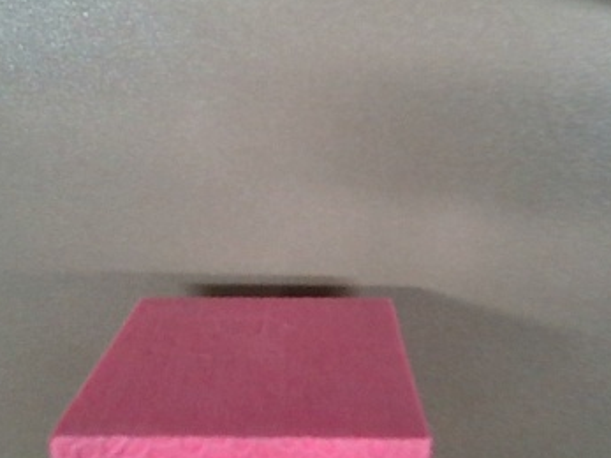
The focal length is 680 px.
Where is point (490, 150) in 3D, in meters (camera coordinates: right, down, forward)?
(0.045, -0.019, 0.168)

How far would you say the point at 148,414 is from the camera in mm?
115

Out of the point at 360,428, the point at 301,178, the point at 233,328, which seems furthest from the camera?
the point at 301,178

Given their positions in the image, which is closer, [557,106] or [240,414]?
[240,414]

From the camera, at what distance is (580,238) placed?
6.76 inches

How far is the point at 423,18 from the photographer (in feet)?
0.529

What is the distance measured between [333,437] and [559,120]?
100mm

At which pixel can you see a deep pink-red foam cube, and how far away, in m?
[247, 398], 0.120 m

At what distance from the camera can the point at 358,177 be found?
17.1 cm

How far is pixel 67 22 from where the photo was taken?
166 mm

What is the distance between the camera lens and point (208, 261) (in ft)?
0.585

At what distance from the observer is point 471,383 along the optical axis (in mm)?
182

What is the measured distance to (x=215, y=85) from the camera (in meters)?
0.167

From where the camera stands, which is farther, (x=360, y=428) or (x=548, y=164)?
(x=548, y=164)

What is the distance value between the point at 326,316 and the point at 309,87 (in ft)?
0.182

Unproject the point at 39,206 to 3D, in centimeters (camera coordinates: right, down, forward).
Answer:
(-6.9, -0.6, 17.7)

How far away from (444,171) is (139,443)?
99mm

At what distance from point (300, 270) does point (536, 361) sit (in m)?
0.067
